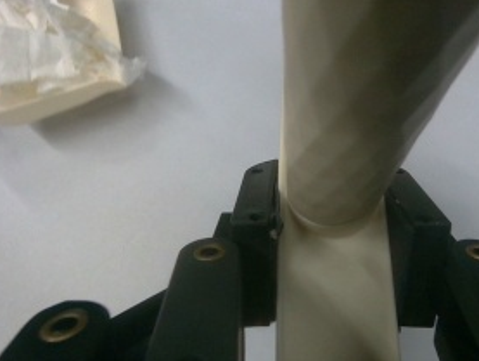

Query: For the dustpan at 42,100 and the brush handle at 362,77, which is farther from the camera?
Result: The dustpan sits farther back.
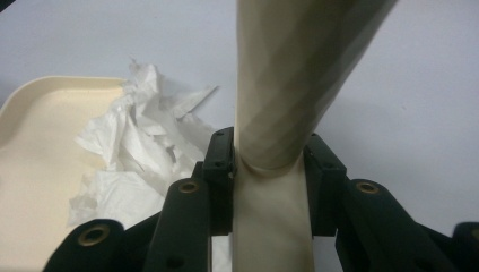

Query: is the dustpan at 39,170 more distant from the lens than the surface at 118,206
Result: yes
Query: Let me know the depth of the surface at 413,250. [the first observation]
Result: Depth: 7.5 cm.
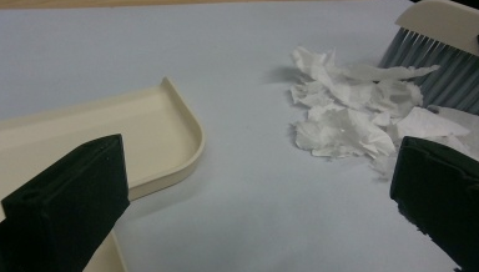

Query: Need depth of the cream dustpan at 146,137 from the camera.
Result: 20.0 cm or so.
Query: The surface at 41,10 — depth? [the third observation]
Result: Roughly 30.0 cm from the viewpoint.
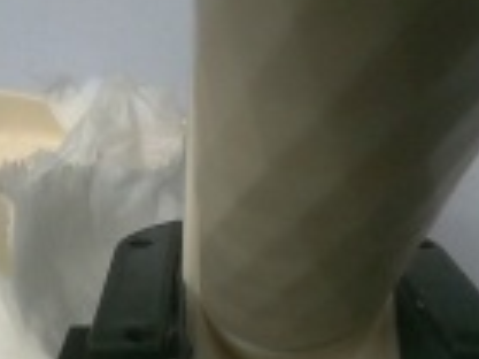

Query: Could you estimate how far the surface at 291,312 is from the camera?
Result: Roughly 7.7 cm from the viewpoint.
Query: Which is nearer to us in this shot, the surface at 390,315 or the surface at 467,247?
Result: Looks like the surface at 390,315.
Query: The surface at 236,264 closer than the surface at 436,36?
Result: no
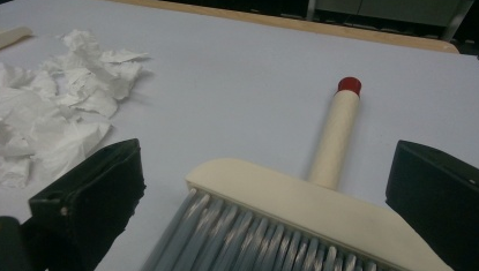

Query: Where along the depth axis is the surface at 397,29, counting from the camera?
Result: The surface at 397,29 sits about 153.3 cm away.
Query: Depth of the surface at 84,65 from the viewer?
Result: I'd say 25.4 cm.
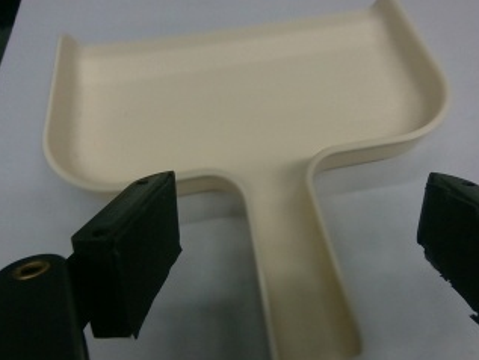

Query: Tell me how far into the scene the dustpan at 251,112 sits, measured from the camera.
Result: The depth is 16.0 cm.
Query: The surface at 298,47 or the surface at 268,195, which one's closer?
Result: Going with the surface at 268,195.
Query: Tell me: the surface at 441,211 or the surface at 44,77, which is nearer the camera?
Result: The surface at 441,211 is in front.
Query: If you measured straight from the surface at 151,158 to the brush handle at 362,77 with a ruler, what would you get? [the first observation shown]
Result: About 24.7 cm apart.
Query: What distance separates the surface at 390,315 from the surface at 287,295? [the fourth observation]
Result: 2.4 cm or so.
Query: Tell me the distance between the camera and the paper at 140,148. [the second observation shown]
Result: The paper at 140,148 sits about 18.6 cm away.
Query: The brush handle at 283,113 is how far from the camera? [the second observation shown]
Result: Close to 5.7 cm.
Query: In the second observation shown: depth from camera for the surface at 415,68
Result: 20.9 cm or so.
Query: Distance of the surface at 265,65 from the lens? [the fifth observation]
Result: The depth is 31.0 cm.
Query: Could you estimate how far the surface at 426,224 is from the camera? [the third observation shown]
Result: It's 7.5 cm away.
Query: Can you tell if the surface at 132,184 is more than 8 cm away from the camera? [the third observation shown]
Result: yes
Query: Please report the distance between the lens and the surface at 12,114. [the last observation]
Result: 17.1 cm, roughly.
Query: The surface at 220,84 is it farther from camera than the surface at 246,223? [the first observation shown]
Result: yes
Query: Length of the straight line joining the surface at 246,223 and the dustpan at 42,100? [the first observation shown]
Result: Roughly 22.7 cm.
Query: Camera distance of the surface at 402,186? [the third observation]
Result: It's roughly 8.2 cm from the lens.
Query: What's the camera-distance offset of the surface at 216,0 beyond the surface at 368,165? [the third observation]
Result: About 22.8 cm further away.
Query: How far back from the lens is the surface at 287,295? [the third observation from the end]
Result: The depth is 7.4 cm.
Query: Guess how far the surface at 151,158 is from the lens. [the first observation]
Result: Its depth is about 27.8 cm.
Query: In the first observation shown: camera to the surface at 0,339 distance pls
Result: 23.8 cm.
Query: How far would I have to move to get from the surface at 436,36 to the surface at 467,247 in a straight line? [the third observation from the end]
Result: I'd say 16.8 cm.
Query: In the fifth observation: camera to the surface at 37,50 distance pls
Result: Depth: 34.2 cm.
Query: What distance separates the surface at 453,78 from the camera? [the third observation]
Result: The surface at 453,78 sits about 27.0 cm away.
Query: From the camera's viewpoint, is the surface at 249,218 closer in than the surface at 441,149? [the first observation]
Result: yes
